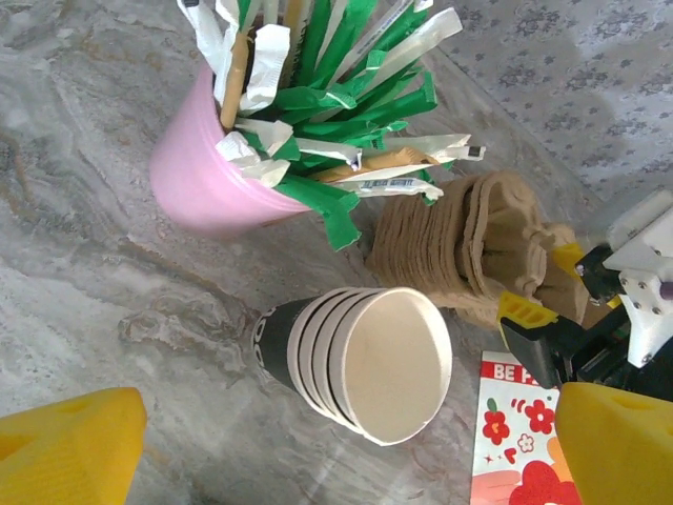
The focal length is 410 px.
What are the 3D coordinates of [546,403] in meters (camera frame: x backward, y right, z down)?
(-0.441, 0.221, 0.162)

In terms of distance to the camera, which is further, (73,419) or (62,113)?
(62,113)

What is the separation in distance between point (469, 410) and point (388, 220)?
26.9cm

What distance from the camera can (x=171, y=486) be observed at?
31.1 centimetres

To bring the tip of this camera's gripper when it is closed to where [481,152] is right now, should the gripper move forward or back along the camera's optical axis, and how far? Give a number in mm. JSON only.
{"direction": "forward", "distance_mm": 95}

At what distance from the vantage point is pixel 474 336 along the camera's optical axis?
1.694ft

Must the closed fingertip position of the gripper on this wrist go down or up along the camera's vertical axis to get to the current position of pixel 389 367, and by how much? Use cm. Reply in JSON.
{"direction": "down", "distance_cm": 4.8}

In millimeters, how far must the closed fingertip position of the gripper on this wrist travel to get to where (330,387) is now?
144

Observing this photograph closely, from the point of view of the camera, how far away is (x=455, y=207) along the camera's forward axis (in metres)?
0.322

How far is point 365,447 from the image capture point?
1.349 feet

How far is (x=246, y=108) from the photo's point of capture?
0.191 m

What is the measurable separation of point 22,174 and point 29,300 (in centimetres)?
8.6

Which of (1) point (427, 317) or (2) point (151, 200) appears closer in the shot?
(1) point (427, 317)

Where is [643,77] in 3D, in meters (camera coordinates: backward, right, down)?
(-0.513, 0.379, -0.221)

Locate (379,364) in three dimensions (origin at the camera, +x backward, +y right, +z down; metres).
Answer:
(-0.307, 0.028, 0.083)

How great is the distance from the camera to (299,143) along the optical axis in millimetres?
201

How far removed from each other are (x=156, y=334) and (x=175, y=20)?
26.1 centimetres

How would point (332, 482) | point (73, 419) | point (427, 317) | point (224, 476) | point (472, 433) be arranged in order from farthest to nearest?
point (472, 433), point (332, 482), point (224, 476), point (427, 317), point (73, 419)

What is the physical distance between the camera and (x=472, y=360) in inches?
20.06

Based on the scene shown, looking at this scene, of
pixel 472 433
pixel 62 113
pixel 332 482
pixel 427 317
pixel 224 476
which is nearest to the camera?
pixel 427 317

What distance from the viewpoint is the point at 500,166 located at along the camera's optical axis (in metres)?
0.580

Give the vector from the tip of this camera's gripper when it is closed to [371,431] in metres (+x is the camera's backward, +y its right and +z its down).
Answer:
(-0.139, 0.016, 0.066)

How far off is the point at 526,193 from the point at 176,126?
277 millimetres

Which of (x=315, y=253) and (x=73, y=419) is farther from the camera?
(x=315, y=253)

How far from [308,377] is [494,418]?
334mm

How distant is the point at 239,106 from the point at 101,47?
205 mm

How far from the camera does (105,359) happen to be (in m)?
0.296
